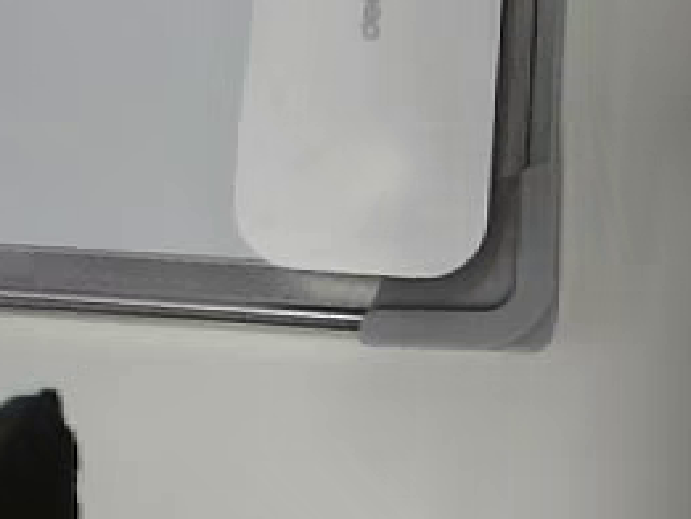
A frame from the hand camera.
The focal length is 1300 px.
1. What's the distance from my viewpoint to the eraser seen at (379, 17)? Don't guess: give 'NOT_FOUND' if it isn't shown.
Approx. 30.7 cm.
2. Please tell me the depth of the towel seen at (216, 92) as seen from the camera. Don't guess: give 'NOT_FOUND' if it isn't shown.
NOT_FOUND
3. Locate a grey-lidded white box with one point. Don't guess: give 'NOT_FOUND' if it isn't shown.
NOT_FOUND
